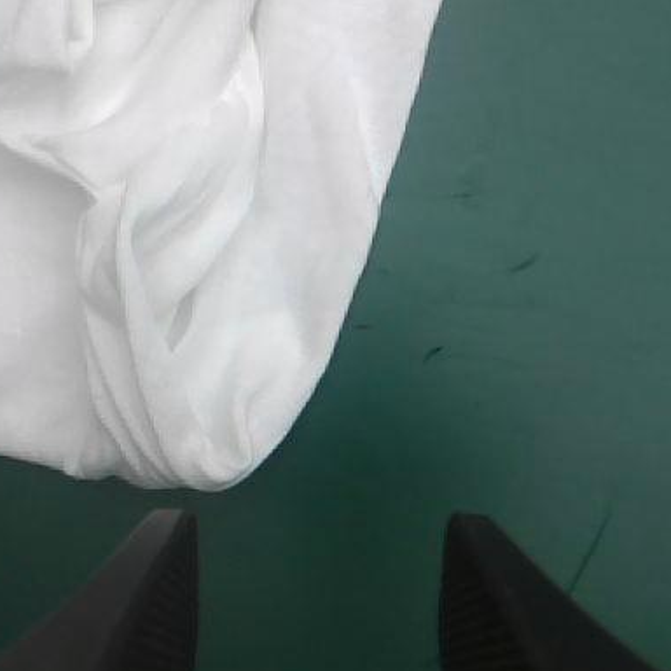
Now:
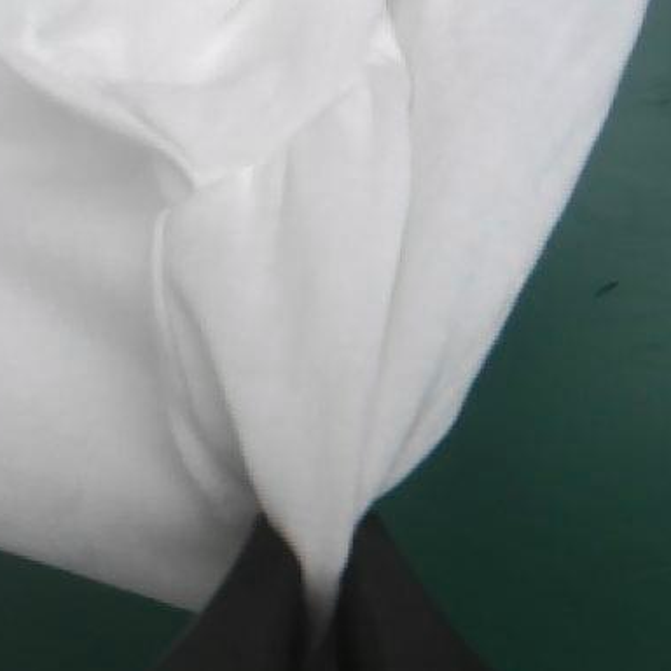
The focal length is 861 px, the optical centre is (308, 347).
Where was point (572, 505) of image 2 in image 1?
[411, 557]
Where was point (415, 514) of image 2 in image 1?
[266, 570]
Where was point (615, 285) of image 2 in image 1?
[437, 349]
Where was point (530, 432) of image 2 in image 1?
[370, 486]
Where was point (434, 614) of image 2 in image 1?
on the gripper
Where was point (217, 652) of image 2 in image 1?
on the gripper
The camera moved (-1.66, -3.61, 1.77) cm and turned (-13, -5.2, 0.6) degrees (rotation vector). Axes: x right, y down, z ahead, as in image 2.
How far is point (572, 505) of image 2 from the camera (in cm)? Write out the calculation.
Match in image 1: (411, 557)
Lens distortion: small
Corrected for the turn = (411, 557) rotated by (13, 5.2, -0.6) degrees = (489, 358)
Disparity in y = 358 - 505 = -147 px
Pixels from centre = 358 - 347 = 11 px
Depth = (focal length * move down - pixels from centre * move ahead) / disparity = (861 * (-3.61) - 11 * 1.77) / (-147) = (-3108.21 - 19.47) / (-147) = -3127.68 / (-147) = 21.3 cm
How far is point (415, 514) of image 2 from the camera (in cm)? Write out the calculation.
Match in image 1: (266, 570)
Lens distortion: small
Corrected for the turn = (266, 570) rotated by (13, 5.2, -0.6) degrees = (346, 370)
Disparity in y = 370 - 514 = -144 px
Pixels from centre = 370 - 347 = 23 px
Depth = (focal length * move down - pixels from centre * move ahead) / disparity = (861 * (-3.61) - 23 * 1.77) / (-144) = (-3108.21 - 40.71) / (-144) = -3148.92 / (-144) = 21.9 cm
